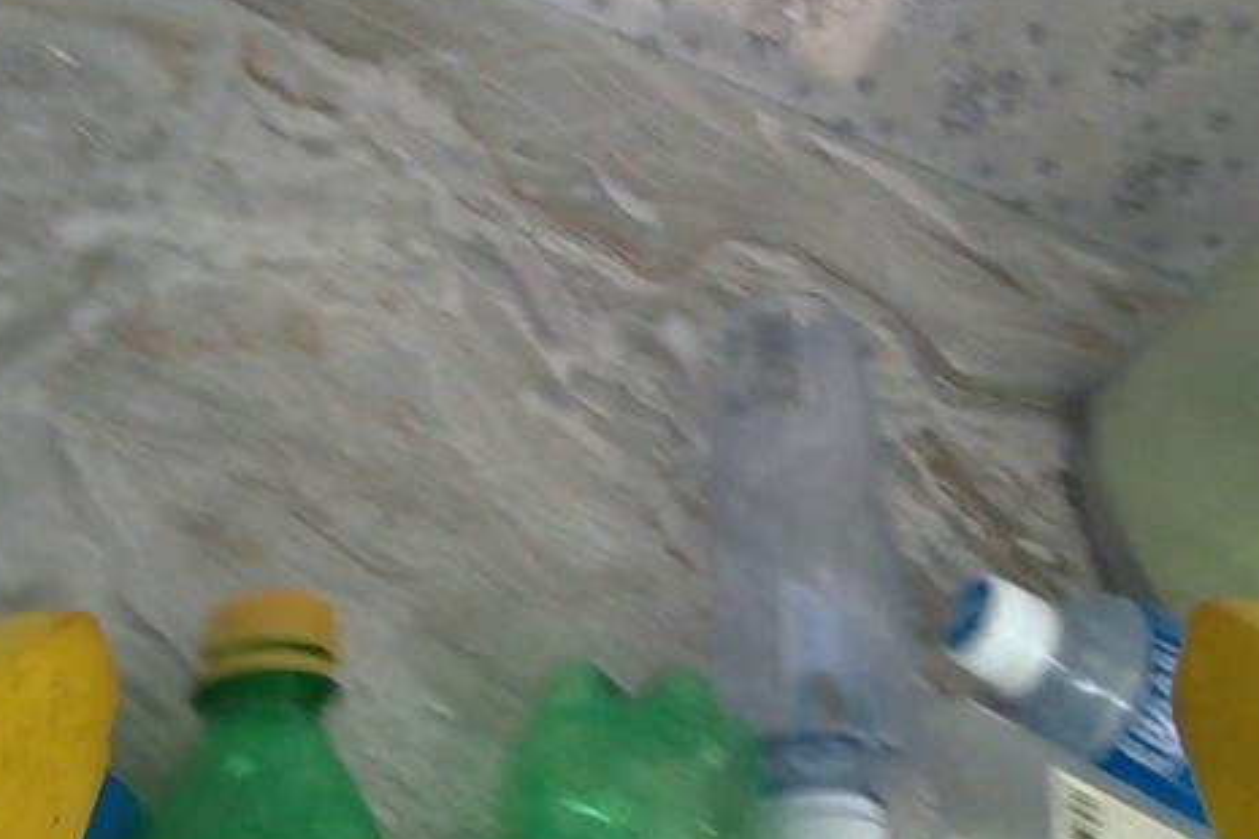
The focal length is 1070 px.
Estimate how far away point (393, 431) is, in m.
0.33
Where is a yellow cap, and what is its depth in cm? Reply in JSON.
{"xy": [274, 629], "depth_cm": 23.1}
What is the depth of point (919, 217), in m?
0.52
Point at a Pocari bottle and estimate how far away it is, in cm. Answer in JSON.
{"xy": [810, 604], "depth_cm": 28.8}
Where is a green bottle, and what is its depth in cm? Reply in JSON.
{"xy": [624, 786], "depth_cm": 22.6}
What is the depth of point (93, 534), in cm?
27.0
